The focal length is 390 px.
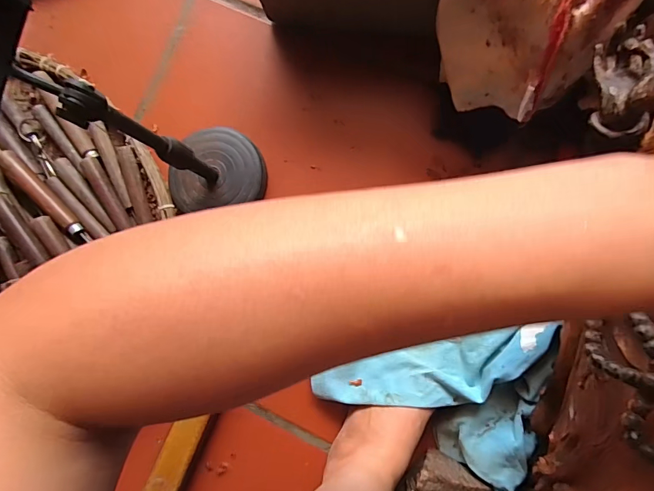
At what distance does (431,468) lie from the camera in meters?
0.36

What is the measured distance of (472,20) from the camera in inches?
13.17

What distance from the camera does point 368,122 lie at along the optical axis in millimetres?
447

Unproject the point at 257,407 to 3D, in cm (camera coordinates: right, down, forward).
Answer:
(-8.2, 19.3, 45.0)

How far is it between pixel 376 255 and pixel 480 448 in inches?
13.88

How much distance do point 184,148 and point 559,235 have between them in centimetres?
31.6

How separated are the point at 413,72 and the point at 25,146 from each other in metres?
0.46

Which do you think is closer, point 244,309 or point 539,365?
point 244,309

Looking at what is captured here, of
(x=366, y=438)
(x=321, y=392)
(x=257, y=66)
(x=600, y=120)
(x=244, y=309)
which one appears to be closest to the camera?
(x=244, y=309)

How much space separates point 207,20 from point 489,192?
461 mm

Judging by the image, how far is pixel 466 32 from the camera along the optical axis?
342 millimetres

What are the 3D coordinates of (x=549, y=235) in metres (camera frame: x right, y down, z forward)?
(0.062, -0.002, 0.111)

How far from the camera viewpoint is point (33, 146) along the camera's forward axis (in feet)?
1.52

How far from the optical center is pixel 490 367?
35.8cm

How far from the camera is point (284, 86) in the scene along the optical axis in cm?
45.5

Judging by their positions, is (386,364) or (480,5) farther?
(386,364)

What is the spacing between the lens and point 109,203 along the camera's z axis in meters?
0.45

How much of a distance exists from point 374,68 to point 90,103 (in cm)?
30.8

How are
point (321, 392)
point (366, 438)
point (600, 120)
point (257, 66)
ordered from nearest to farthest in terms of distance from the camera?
point (600, 120)
point (366, 438)
point (321, 392)
point (257, 66)

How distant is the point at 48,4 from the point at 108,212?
278 mm

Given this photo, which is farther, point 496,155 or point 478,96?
point 496,155

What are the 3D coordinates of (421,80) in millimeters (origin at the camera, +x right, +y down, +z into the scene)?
(102, -178, 441)

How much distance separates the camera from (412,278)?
0.11 metres
